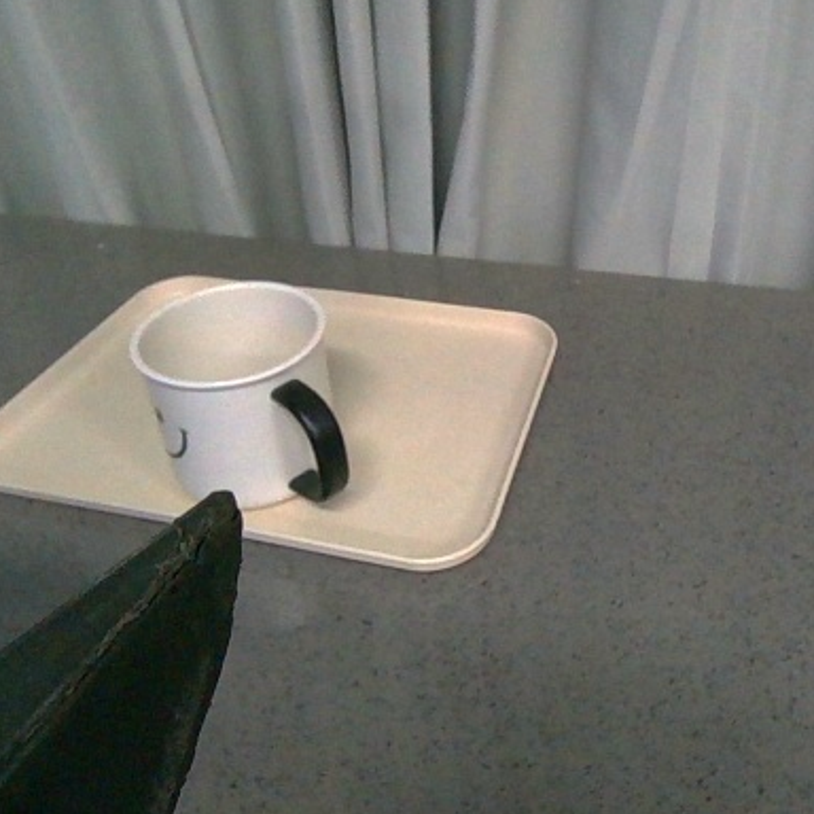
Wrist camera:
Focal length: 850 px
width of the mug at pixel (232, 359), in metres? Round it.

Best guess: 0.08 m.

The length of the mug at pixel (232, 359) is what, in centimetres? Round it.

Roughly 12 cm at its longest.

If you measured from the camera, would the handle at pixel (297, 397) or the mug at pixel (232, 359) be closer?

The handle, I think.

